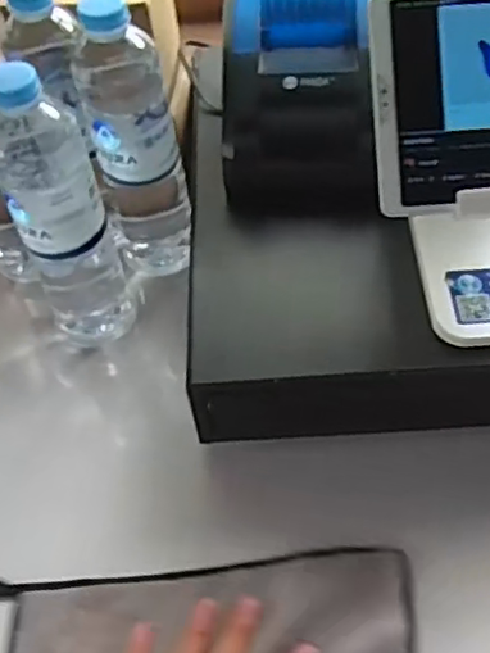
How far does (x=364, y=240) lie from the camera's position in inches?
22.17

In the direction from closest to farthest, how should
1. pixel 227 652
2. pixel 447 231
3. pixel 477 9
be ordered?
pixel 477 9
pixel 227 652
pixel 447 231

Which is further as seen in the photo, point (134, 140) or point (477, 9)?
point (134, 140)

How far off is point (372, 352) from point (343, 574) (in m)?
0.14

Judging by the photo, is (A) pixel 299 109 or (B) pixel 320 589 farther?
(A) pixel 299 109

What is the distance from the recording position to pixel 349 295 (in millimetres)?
536

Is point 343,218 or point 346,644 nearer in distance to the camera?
point 346,644

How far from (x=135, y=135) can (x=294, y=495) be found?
0.28 m

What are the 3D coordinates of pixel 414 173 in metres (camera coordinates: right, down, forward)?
(0.095, -0.085, 0.429)

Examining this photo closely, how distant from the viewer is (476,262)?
1.711 feet

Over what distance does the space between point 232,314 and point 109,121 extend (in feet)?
0.53

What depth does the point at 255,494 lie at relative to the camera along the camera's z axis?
0.56 meters

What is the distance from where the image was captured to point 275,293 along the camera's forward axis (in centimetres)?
54.6

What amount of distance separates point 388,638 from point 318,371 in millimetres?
168

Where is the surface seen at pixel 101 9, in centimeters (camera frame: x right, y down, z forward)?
(-9.2, -20.5, 50.4)

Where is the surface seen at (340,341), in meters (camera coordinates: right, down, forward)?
(0.064, 0.010, 0.513)

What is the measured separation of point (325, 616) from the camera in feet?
1.59

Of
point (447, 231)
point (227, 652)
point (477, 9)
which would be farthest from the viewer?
point (447, 231)

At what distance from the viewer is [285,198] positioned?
1.872ft

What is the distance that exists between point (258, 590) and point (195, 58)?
0.46 metres

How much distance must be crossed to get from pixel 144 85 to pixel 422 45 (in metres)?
0.20

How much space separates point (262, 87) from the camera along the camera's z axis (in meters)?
0.55

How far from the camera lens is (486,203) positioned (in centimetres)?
42.4
